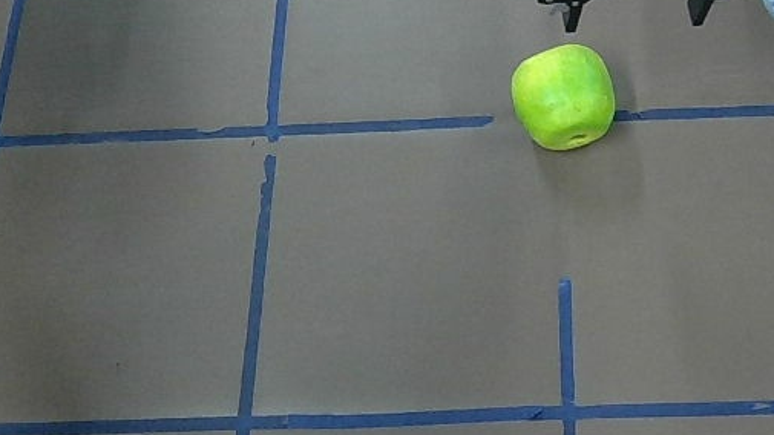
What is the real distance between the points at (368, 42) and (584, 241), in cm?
25.9
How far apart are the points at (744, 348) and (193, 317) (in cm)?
42.3
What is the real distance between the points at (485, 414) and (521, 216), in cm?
15.7
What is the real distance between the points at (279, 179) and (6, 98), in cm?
26.0
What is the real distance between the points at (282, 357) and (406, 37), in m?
0.288
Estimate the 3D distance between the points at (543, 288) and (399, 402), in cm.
13.7
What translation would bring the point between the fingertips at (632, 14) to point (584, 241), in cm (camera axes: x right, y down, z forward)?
-3.0, 16.9, 7.9
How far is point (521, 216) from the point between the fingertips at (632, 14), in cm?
19.4
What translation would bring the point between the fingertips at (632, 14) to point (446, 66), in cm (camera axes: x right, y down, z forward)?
-14.4, 2.7, 15.0
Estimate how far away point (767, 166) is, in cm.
86.0
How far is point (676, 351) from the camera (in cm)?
80.0
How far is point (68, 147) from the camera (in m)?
0.901
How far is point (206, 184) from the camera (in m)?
0.876
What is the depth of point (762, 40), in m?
0.903
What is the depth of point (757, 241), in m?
0.833
